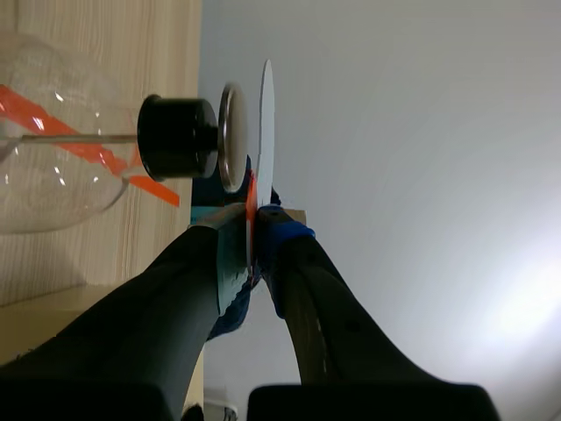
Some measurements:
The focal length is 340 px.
- So how far away from us is the metal cap located at (230, 137) in this picture in millimetres? Answer in a sentence.
- From where the picture was taken, the metal cap located at (230, 137) is about 152 millimetres away.
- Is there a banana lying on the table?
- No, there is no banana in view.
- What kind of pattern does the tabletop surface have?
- Light wood grain
- Tell me the distance from the viewpoint to the stopper located at (176, 137). (in millimetres) Answer in a sentence.
- The stopper located at (176, 137) lies at roughly 142 millimetres from the camera.
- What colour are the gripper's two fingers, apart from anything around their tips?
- Black
